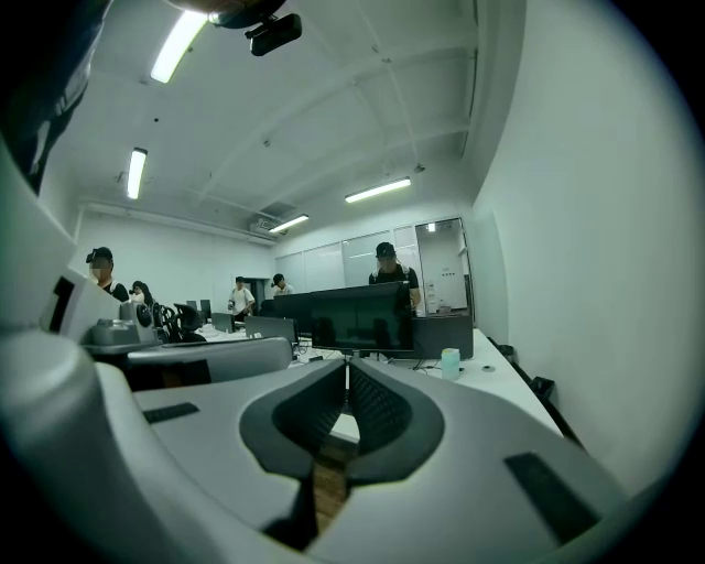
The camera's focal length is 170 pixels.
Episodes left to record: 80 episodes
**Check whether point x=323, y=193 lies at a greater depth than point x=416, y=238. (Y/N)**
Y

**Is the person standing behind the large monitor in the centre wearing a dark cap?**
Yes, that person is wearing a dark cap.

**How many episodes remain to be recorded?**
80 episodes.

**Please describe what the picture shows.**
A fisheye view past a grey gripper shows a white-walled office with desks, monitors and several people in the background.

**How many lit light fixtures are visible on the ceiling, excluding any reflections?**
Four light fixtures.

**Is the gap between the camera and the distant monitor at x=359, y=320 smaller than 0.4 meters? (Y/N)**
N

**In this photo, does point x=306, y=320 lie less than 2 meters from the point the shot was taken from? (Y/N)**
Y

